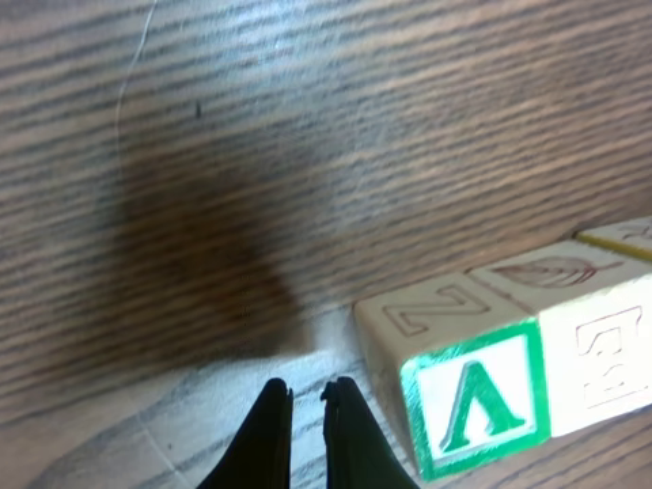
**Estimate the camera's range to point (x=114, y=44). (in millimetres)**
86 mm

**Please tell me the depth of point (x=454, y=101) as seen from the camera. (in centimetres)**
10.4 cm

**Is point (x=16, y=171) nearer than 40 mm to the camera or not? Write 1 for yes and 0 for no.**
0

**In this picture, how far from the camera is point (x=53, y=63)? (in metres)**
0.085 m

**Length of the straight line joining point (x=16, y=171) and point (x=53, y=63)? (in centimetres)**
2.3 cm

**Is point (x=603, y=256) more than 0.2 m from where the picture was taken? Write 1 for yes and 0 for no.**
0

